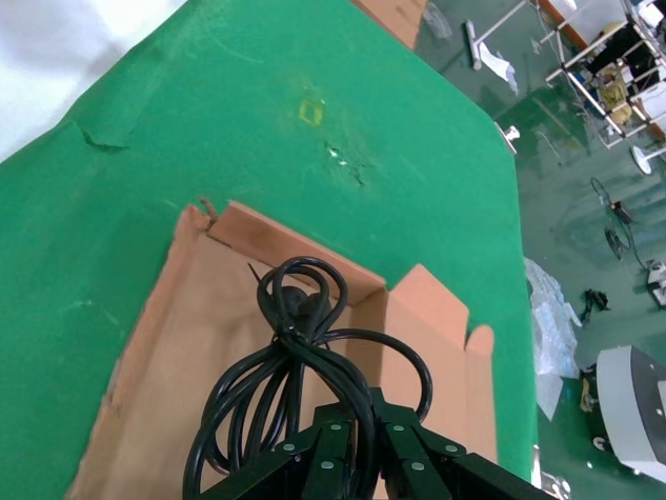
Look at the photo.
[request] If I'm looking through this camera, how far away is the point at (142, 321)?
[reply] Around 11.3 in
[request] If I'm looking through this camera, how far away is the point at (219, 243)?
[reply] Around 15.1 in
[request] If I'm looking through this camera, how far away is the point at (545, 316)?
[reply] Around 81.3 in
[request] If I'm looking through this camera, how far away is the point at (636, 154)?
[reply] Around 168.3 in
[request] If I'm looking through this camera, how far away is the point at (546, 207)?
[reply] Around 104.9 in
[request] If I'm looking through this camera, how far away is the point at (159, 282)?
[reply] Around 12.0 in
